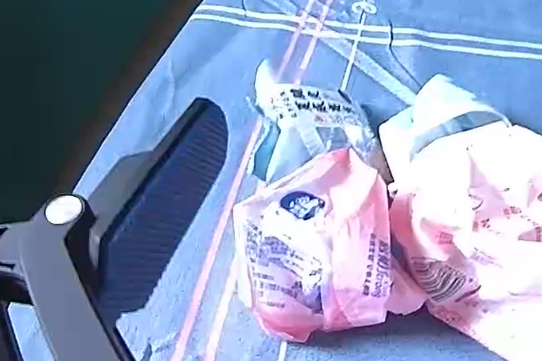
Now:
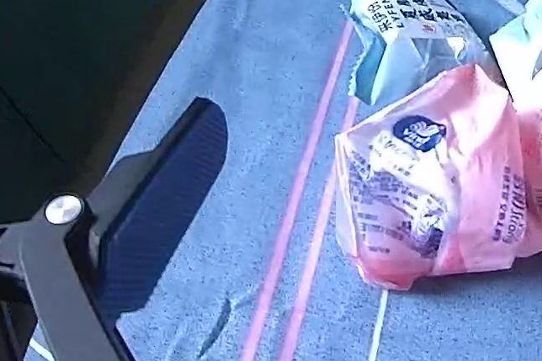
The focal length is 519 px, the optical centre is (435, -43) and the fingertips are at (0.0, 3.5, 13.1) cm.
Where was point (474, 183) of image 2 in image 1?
[344, 247]
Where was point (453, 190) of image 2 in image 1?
[328, 253]
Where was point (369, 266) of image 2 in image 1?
[266, 318]
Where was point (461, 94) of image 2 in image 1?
[340, 173]
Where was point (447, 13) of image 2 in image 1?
[338, 106]
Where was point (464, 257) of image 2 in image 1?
[344, 312]
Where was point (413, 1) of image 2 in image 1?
[308, 94]
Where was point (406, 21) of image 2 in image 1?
[299, 112]
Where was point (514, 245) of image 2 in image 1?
[383, 300]
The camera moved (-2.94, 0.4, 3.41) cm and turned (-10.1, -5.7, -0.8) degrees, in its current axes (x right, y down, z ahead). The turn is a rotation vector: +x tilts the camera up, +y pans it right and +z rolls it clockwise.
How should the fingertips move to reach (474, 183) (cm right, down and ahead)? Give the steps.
Match in image 1: (344, 247)
Lens distortion: too large to triangulate
Estimated depth ~ 15.1 cm
Right of the camera ~ 1.2 cm
Down from the camera ~ 7.1 cm
Offset = (right, down, depth) - fingertips = (1.2, 7.1, 15.1) - (0.0, 3.5, 13.1) = (1.2, 3.6, 2.0) cm
Would the fingertips close on that exact spot? no
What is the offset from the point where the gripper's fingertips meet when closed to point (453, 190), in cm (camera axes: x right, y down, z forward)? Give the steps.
Match in image 1: (328, 253)
Lens distortion: too large to triangulate
Estimated depth ~ 15.1 cm
Right of the camera ~ 0.6 cm
Down from the camera ~ 7.3 cm
Offset = (right, down, depth) - fingertips = (0.6, 7.3, 15.1) - (0.0, 3.5, 13.1) = (0.6, 3.8, 2.0) cm
Would the fingertips close on that exact spot? no
